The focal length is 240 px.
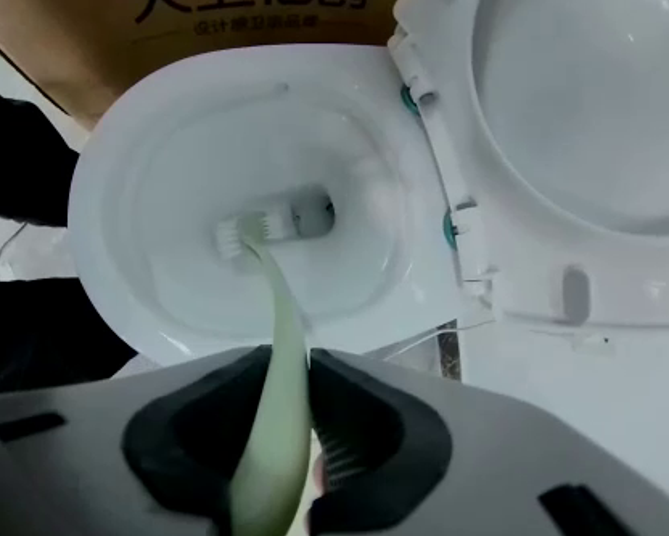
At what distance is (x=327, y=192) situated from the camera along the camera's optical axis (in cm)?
40.4

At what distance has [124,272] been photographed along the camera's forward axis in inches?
7.49

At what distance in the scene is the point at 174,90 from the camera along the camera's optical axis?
184 millimetres

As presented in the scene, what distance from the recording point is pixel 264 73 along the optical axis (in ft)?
0.71

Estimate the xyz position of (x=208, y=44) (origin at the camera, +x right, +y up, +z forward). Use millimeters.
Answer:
(-180, 333, 241)

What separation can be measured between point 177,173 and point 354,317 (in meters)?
0.28

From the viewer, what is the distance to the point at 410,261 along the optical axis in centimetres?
26.0

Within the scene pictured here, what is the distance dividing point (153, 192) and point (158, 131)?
7.6cm

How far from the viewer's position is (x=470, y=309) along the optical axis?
0.27 m

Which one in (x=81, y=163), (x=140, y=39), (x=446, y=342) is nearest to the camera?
(x=81, y=163)

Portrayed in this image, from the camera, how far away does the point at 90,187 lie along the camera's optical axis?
160 mm

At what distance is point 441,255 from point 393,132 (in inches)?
5.90

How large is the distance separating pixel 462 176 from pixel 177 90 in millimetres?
320

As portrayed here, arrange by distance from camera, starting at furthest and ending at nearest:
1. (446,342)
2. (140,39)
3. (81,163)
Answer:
(446,342), (140,39), (81,163)

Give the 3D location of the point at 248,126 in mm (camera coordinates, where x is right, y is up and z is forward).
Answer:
(-110, 187, 274)

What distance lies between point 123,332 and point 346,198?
339mm

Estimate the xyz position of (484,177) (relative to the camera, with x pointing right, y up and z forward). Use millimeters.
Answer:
(144, 80, 206)

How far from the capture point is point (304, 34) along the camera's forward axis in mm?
280

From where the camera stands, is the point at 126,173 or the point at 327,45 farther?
the point at 327,45

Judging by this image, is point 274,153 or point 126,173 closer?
point 126,173

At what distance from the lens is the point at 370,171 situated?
0.31m

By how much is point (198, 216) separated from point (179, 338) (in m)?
0.18

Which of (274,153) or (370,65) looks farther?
(274,153)
